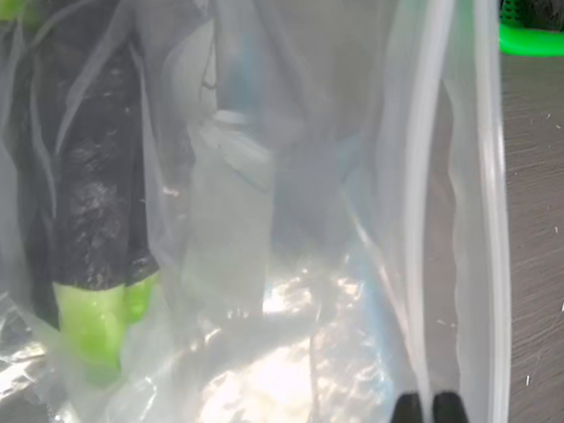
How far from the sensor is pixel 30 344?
0.304 m

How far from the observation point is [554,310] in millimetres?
441

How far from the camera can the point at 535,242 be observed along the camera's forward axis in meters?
0.428

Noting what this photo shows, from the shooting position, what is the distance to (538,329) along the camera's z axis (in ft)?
1.424

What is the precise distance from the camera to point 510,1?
384mm
